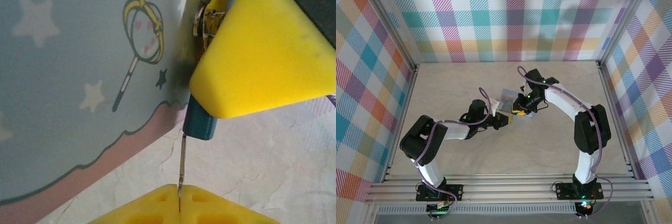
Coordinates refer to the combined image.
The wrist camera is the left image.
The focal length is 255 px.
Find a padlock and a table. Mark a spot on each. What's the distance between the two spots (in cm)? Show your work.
Padlock: pixel (200, 123), depth ≈ 7.9 cm
Table: pixel (265, 161), depth ≈ 29.4 cm
Offset in the image plane ≈ 11.3 cm
Depth offset = 29.4 - 7.9 = 21.5 cm
Straight-line distance = sqrt(offset in the image plane^2 + depth offset^2) = sqrt(11.3^2 + 21.5^2) = 24.3 cm
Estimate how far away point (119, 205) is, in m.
0.17
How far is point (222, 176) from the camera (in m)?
0.24
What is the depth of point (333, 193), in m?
0.36
